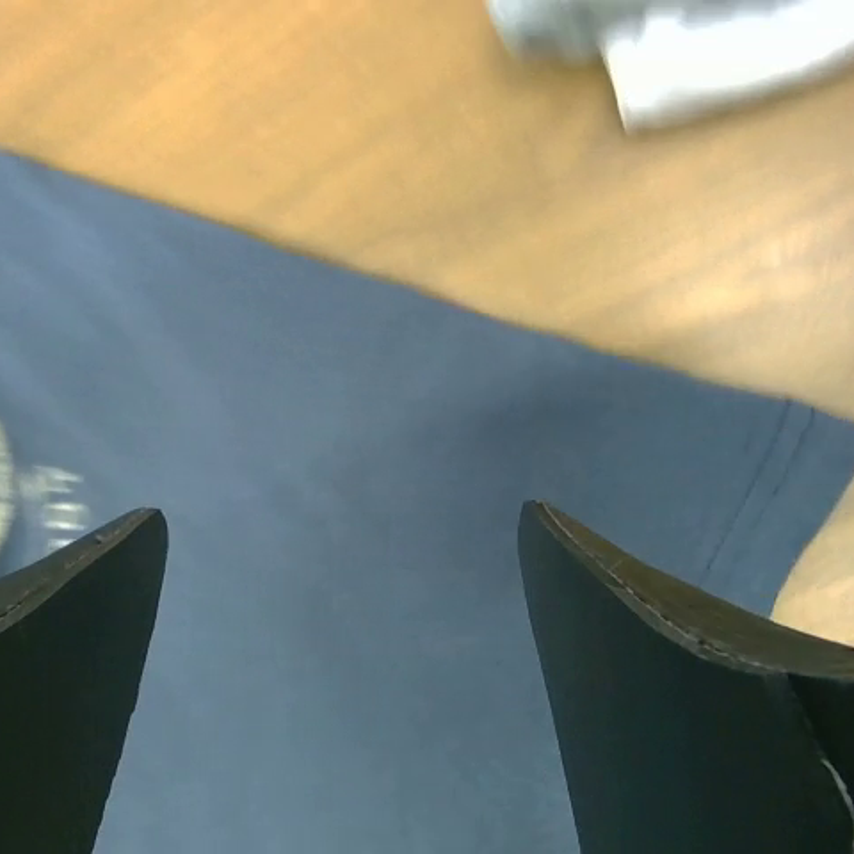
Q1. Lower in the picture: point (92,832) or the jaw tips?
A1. Point (92,832) is lower in the picture.

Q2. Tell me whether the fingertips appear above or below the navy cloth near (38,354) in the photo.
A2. The fingertips appear below the navy cloth near (38,354) in the photo.

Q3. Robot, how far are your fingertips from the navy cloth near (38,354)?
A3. It's 219 mm.

